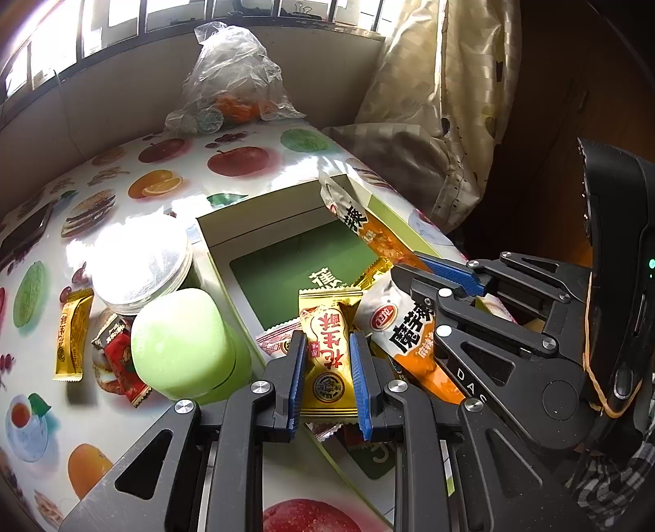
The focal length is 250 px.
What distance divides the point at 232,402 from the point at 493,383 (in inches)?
3.63

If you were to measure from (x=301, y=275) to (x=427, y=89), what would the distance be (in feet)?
2.057

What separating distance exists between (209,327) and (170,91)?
0.519 metres

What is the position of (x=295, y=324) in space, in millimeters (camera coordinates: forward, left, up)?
(153, 19, -31)

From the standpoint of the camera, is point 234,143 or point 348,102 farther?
point 348,102

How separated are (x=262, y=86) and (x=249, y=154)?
0.388ft

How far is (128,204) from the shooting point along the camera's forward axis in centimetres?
22.2

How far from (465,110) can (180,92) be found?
60.6cm

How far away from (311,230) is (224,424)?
7.28 inches

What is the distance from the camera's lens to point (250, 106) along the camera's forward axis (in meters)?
0.343

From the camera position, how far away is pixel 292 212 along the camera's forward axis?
224mm

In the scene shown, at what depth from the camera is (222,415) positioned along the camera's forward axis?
69 millimetres

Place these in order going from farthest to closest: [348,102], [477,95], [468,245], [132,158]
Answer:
1. [468,245]
2. [348,102]
3. [477,95]
4. [132,158]

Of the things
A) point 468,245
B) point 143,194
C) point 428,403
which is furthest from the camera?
point 468,245

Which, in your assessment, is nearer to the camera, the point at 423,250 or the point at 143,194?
the point at 423,250

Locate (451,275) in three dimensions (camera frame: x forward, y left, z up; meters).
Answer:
(0.139, -0.076, 0.000)

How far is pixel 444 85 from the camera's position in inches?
14.94

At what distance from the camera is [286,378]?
85 millimetres

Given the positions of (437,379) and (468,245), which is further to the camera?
(468,245)

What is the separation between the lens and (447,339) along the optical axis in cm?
9.8

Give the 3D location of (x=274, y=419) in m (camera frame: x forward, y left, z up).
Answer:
(0.069, 0.016, -0.046)

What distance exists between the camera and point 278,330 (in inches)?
6.26

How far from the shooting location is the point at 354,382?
96 mm
